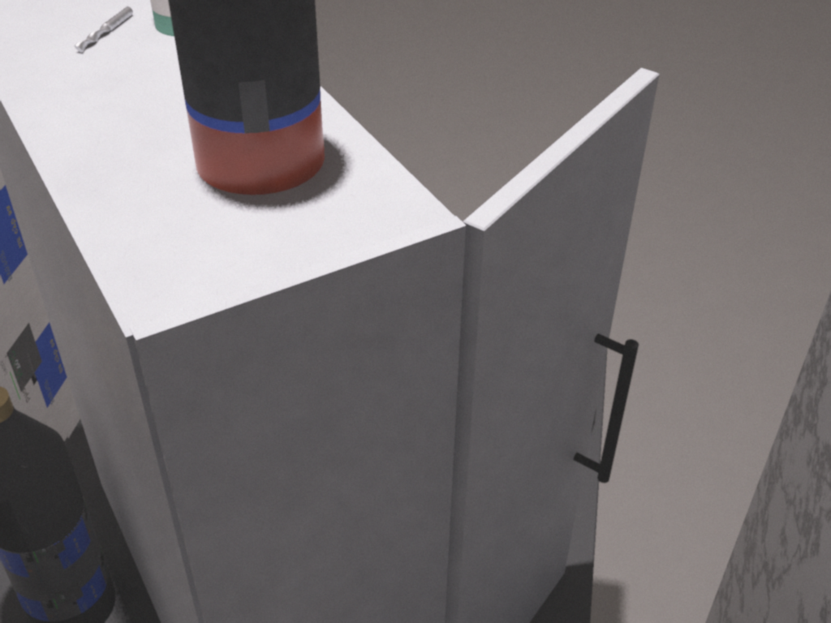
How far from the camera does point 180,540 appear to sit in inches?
22.57

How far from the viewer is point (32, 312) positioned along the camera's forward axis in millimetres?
1311

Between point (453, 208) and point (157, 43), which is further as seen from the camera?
point (453, 208)

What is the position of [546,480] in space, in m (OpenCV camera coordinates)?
(0.113, 0.145, 0.844)

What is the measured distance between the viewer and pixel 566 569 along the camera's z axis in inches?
41.84

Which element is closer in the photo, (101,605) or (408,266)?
(408,266)

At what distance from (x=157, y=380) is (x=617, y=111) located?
0.336m

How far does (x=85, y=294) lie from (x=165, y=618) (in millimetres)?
472

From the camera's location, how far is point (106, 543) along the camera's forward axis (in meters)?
1.083

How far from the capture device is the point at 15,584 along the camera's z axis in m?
0.936

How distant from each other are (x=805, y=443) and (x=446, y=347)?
832mm

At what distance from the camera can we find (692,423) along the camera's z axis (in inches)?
93.80

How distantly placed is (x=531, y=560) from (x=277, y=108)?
549 mm

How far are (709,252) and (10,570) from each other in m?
2.367

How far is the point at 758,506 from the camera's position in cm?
145.9

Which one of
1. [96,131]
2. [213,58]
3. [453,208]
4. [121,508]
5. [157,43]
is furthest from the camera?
[453,208]

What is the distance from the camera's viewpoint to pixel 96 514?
1112 mm

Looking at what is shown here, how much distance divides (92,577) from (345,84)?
288.0 cm

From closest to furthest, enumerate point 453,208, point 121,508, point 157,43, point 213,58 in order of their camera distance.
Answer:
point 213,58 < point 157,43 < point 121,508 < point 453,208

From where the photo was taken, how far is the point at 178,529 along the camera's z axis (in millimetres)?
566

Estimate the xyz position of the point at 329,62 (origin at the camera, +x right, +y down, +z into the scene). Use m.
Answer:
(-0.331, -0.954, 3.759)

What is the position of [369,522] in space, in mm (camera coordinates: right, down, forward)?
(-31, 140, 655)

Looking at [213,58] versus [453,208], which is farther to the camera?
[453,208]
